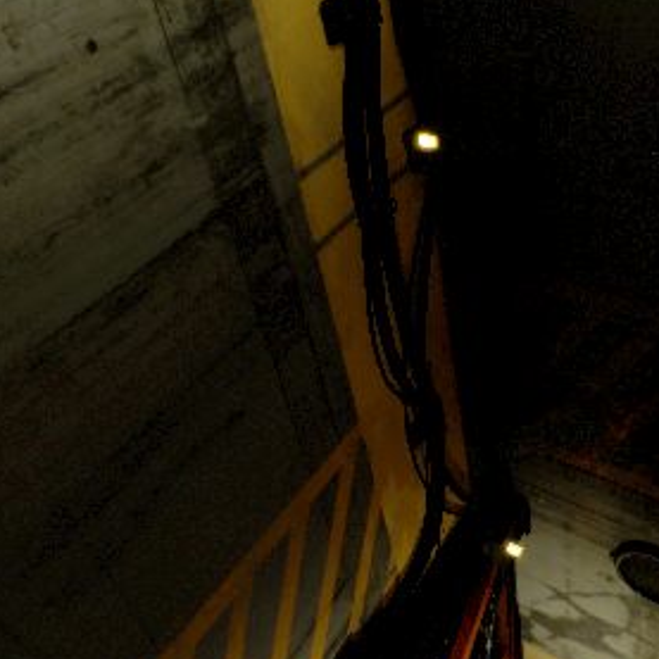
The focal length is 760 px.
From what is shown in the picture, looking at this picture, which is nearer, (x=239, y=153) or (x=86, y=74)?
(x=86, y=74)

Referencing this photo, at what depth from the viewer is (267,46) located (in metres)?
3.30

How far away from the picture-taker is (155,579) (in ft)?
12.4

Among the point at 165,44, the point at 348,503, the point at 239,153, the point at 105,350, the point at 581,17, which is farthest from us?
the point at 348,503

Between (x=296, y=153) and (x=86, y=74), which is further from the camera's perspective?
(x=296, y=153)

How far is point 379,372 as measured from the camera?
4877 millimetres

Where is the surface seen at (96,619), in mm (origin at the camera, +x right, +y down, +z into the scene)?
(-993, 1245, 3546)

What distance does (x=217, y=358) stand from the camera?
3.65m

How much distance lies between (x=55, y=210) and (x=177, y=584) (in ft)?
6.63

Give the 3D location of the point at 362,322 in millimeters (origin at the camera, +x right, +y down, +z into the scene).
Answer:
(216, -60, 4554)

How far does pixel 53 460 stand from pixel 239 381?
985 mm

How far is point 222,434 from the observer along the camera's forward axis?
384cm

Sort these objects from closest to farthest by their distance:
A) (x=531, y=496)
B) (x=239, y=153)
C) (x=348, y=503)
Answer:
(x=239, y=153)
(x=348, y=503)
(x=531, y=496)

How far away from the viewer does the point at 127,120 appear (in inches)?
113

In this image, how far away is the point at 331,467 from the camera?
4.75 meters

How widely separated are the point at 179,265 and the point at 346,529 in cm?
252

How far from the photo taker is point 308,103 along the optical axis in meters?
3.61

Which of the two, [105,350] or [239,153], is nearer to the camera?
[105,350]

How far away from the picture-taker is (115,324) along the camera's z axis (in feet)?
10.3

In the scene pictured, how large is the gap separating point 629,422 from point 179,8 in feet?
15.4

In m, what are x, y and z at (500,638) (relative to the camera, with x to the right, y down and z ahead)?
(2.08, 3.64, 9.19)

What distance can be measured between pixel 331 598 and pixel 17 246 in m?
3.44

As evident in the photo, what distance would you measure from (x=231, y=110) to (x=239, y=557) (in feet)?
7.79
